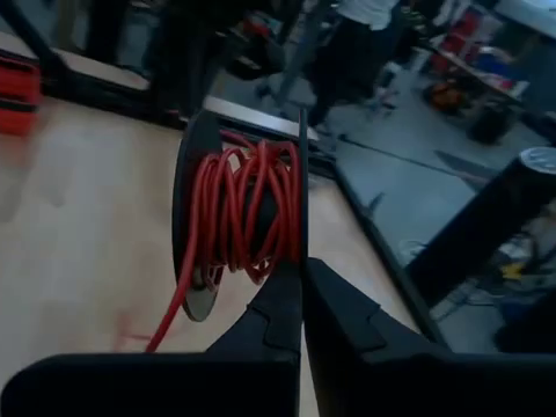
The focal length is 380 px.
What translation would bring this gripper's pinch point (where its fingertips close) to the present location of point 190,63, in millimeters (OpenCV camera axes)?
(-81, -142, 206)

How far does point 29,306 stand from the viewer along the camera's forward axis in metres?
0.322

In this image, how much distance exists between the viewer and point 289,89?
307.1 cm

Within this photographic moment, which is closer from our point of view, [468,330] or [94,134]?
[94,134]

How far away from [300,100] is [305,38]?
0.578 metres

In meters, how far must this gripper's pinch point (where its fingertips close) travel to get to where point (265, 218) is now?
0.021

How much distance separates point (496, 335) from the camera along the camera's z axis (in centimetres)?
202.3

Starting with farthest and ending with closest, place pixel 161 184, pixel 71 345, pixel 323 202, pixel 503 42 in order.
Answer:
pixel 503 42 → pixel 323 202 → pixel 161 184 → pixel 71 345

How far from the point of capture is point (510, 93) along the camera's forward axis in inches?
189.63

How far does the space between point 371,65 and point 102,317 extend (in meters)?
2.847

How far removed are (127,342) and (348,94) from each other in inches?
111.67

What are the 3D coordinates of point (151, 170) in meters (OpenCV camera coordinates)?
(-0.185, -0.055, 0.542)

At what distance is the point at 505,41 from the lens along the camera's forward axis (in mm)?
4805

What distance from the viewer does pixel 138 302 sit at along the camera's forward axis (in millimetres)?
373

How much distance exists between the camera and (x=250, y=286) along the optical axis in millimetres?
460

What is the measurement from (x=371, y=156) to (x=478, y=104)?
259.1 centimetres

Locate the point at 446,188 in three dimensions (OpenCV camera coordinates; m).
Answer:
(1.609, -0.193, 3.658)

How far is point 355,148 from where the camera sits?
338.8cm

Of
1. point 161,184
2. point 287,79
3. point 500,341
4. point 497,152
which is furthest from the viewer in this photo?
point 497,152

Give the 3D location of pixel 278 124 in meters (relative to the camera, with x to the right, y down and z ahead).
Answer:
(0.000, -0.189, 0.854)

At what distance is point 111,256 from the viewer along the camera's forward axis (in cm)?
40.0

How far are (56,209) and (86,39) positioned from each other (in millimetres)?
687

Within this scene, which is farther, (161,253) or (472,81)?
(472,81)

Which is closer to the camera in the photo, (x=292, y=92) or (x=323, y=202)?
(x=323, y=202)

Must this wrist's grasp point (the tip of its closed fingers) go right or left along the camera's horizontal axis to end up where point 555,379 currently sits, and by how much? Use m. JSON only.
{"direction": "right", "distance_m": 0.020}

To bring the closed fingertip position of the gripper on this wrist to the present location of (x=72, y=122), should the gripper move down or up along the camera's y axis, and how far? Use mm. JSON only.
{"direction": "up", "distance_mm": 147}

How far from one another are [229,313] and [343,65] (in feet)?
8.472
